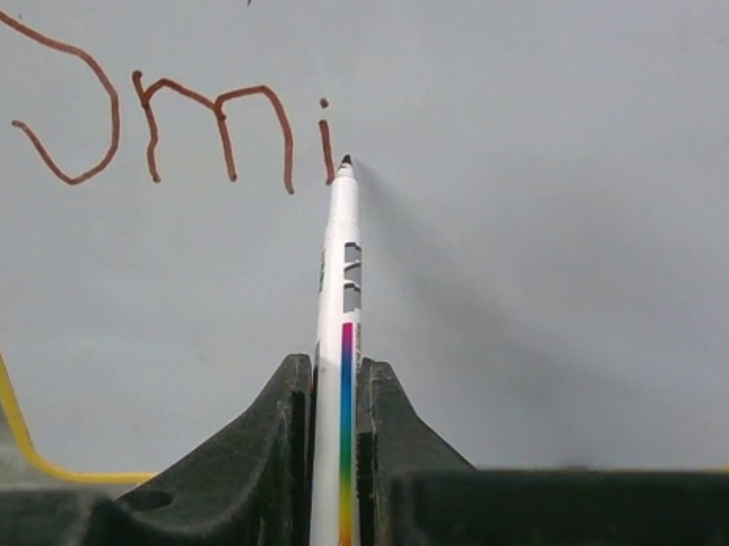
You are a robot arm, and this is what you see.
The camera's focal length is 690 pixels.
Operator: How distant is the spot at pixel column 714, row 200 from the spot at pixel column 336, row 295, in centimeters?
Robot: Around 15.2 cm.
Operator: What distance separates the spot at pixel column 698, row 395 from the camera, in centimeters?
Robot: Around 29.9 cm.
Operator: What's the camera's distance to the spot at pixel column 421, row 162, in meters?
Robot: Around 0.221 m.
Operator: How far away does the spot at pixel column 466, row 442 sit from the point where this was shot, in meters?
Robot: Around 0.311 m.
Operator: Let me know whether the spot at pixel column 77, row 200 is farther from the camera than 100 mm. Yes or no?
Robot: Yes.
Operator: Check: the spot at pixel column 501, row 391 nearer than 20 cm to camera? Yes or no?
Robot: No.
